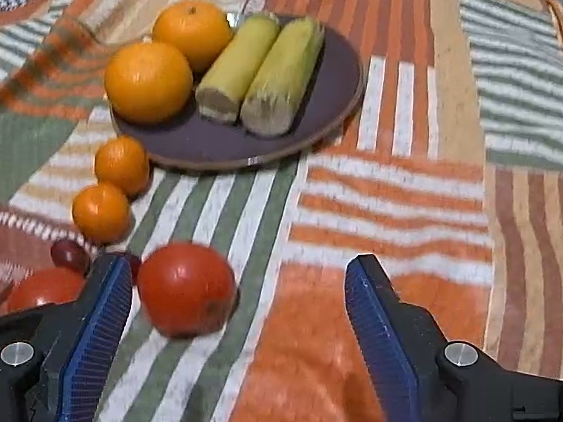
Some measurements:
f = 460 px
1. Tell me the width of the corn seen at <275, 96> in the real world. (in millimetres)
35 millimeters
2. Report the depth value at the plate seen at <189, 143>. (in millimetres)
317 millimeters
3. From the corn seen at <275, 96>, how far is the plate seen at <189, 143> (millimetres)?
70 millimeters
